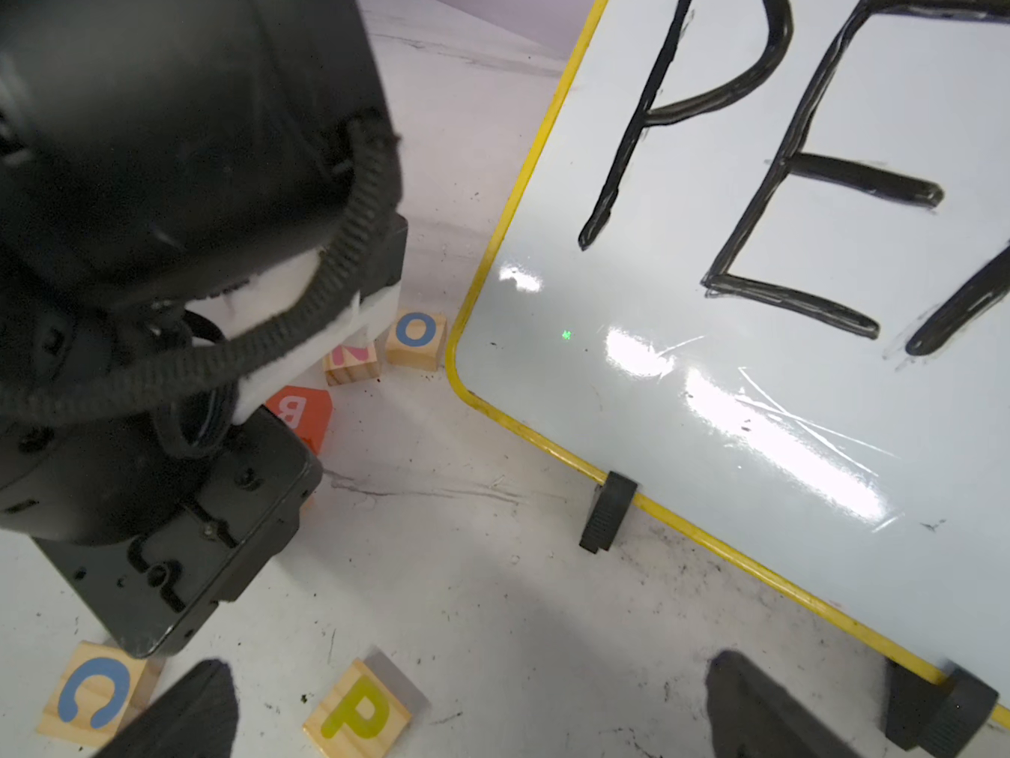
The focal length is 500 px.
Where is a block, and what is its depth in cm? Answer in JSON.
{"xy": [356, 722], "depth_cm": 18.8}
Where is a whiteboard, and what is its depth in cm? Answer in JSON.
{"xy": [910, 482], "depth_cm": 19.5}
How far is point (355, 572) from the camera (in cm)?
23.2
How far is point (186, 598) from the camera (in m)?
0.137
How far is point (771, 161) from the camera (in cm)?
21.2
